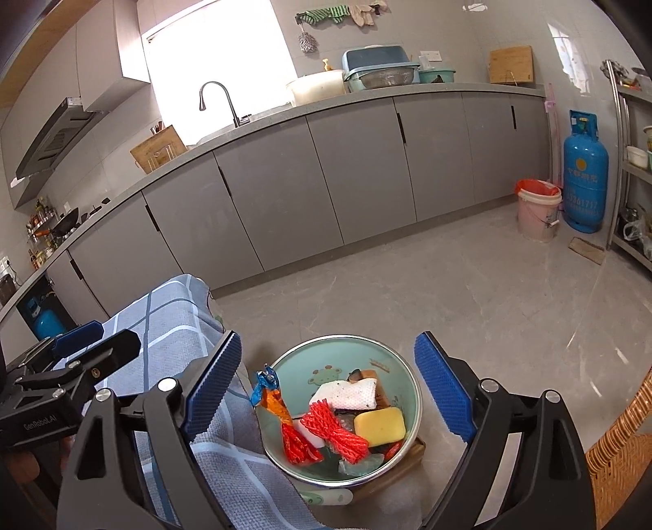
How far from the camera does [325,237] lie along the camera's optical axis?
122.3 centimetres

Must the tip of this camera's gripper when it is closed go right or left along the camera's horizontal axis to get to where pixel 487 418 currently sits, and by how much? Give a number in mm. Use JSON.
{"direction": "right", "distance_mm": 48}

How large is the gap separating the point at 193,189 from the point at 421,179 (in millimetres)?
1085

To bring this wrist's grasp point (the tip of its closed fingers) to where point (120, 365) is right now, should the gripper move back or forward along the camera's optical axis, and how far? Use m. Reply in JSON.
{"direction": "back", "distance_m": 0.032}

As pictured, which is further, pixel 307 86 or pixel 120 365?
pixel 307 86

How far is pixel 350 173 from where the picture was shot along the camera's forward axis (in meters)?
1.077

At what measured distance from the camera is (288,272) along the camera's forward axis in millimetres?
1315

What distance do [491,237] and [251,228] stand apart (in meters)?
1.199

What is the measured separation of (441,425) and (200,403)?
64.3 cm

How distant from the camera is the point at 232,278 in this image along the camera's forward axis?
1.258m

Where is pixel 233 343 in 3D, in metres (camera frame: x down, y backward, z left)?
(0.034, -0.105, 0.042)

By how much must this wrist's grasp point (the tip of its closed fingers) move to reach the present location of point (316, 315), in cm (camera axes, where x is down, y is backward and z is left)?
(15.8, -89.4, 4.2)

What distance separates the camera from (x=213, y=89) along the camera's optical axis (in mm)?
1094

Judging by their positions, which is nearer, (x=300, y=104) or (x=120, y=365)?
(x=120, y=365)

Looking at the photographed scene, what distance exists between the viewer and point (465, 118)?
0.976 metres

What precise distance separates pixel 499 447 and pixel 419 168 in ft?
4.112

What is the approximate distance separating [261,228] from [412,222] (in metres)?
0.759

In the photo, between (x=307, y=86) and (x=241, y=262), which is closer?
(x=307, y=86)

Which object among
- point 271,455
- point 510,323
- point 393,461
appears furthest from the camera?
point 510,323

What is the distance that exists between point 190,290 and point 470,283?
96.9cm

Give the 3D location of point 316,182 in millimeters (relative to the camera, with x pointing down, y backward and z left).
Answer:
(-381, -1078, 44)

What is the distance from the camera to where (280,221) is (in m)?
1.144

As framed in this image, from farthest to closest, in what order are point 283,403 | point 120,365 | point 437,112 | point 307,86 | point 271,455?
point 437,112
point 307,86
point 283,403
point 271,455
point 120,365

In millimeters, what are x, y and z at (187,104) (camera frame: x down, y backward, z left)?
(-1064, -1196, 906)

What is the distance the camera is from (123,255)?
3.501 feet

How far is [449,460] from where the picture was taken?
0.411 metres

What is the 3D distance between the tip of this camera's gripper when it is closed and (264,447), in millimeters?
227
